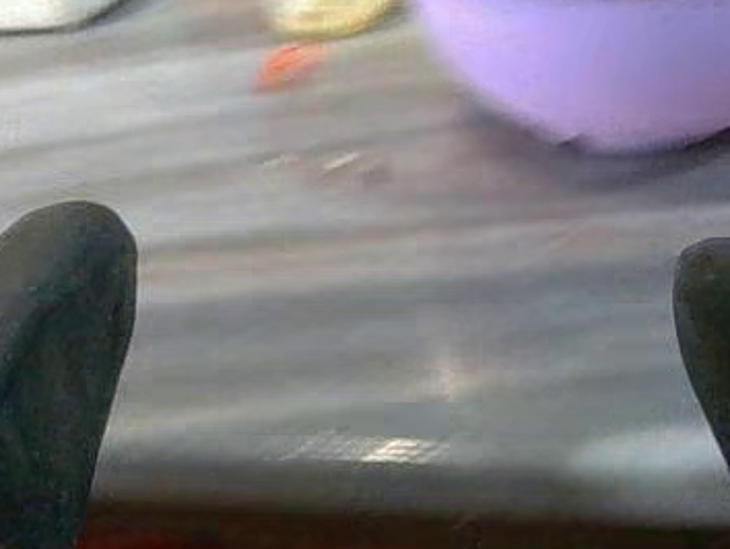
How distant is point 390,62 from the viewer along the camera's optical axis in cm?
32.0

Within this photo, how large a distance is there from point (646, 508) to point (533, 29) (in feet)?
0.352

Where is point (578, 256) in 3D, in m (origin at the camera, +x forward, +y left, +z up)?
(0.206, -0.052, 0.005)

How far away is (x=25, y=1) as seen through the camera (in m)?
0.426

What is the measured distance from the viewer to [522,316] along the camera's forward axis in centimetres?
19.2

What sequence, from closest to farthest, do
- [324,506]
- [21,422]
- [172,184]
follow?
[21,422] < [324,506] < [172,184]

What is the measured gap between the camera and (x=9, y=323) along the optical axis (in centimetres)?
6.9

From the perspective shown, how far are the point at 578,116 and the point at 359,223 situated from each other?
6.6 cm

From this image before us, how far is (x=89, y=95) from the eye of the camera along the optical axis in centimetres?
35.0

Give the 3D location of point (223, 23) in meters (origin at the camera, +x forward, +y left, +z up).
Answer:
(0.397, 0.069, 0.122)

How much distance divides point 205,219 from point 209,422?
8.5 cm

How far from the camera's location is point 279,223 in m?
0.241

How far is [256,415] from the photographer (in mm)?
181

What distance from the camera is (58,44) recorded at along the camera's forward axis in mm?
420

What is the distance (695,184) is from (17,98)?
0.287 meters

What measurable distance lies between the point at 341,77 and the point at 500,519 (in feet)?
0.653

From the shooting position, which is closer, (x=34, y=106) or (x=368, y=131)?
(x=368, y=131)

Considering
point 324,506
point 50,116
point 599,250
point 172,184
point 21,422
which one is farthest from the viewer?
point 50,116

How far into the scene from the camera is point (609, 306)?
0.623 ft

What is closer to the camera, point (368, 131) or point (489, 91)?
point (489, 91)

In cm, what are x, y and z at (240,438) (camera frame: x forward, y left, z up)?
(17.7, 2.6, -3.4)

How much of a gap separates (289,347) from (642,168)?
0.111 m
